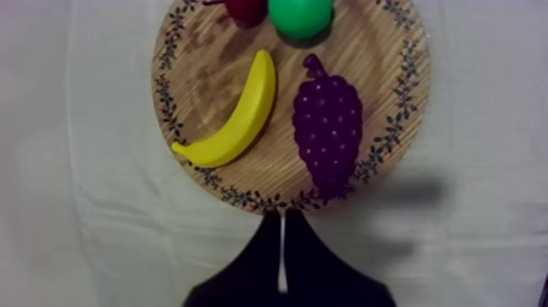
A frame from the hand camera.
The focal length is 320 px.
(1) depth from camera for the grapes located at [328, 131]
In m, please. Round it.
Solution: It's roughly 0.28 metres from the lens.
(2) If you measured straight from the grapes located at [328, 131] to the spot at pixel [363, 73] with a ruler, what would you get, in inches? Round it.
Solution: That's roughly 3 inches.
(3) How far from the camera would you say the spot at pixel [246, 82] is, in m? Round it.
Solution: 0.32 metres or so.
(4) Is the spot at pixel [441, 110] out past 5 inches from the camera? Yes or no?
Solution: Yes
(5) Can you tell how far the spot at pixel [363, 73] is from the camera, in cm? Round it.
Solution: About 31 centimetres.
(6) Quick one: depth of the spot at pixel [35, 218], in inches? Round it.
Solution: Estimated at 16 inches.
